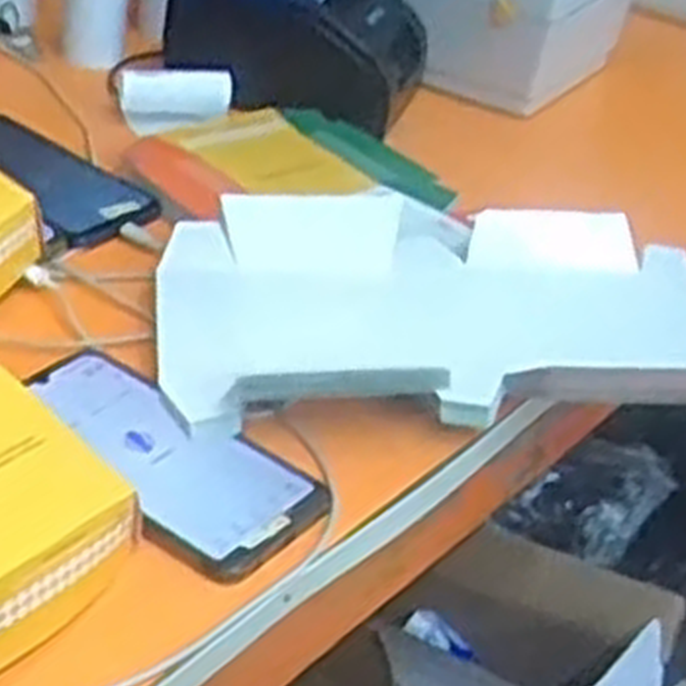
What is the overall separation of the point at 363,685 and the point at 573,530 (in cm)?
41.0

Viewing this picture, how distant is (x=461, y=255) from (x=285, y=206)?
0.357 feet

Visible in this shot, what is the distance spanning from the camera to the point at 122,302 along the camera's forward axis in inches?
28.36

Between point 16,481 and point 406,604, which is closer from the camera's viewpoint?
point 16,481

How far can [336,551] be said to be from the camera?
23.43 inches

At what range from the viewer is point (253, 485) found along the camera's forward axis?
0.610 m

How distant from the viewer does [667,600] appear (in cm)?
113.4

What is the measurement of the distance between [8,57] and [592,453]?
2.603ft

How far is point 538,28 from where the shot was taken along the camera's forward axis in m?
0.967

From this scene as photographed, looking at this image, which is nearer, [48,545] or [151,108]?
[48,545]

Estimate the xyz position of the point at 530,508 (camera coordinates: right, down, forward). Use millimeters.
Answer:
(216, 192, 1480)

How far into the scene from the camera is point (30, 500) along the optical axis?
52.3 cm

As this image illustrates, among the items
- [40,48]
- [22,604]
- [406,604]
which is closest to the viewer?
[22,604]

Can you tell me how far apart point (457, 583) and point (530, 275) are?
1.631ft

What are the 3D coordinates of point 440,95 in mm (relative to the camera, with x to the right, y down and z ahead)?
(80, -204, 1080)

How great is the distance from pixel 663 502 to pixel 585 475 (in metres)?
0.097

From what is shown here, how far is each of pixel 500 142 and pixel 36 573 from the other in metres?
0.671

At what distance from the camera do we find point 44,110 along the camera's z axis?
92.6 centimetres

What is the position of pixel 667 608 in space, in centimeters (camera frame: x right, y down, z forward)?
(28.7, 23.5, 113.4)

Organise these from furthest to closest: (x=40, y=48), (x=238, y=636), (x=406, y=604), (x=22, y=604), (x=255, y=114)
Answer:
(x=406, y=604)
(x=40, y=48)
(x=255, y=114)
(x=238, y=636)
(x=22, y=604)

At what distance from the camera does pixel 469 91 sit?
1047mm

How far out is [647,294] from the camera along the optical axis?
76.3 cm

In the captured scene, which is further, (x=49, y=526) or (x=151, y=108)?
(x=151, y=108)
